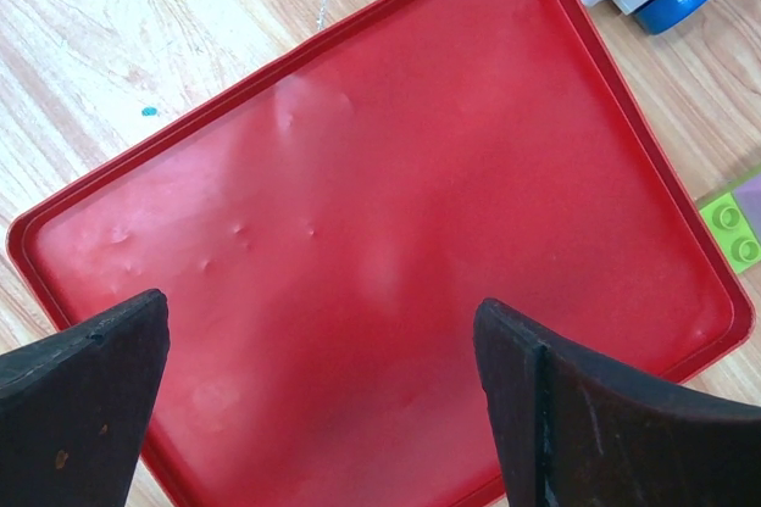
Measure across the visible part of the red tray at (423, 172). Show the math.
Real span ~ 19.1 cm
Opposite edges: (260, 71), (497, 461)
Span in pixels = sqrt((497 - 260)**2 + (461 - 71)**2) = 456 px
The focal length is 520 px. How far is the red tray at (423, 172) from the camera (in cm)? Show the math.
Distance = focal length * real span / span in pixels = 520 * 19.1 / 456 = 21.8 cm
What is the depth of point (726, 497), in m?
0.055
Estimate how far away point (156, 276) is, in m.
0.216
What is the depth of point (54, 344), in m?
0.103
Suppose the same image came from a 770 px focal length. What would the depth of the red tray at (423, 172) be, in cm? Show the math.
Distance = focal length * real span / span in pixels = 770 * 19.1 / 456 = 32.3 cm
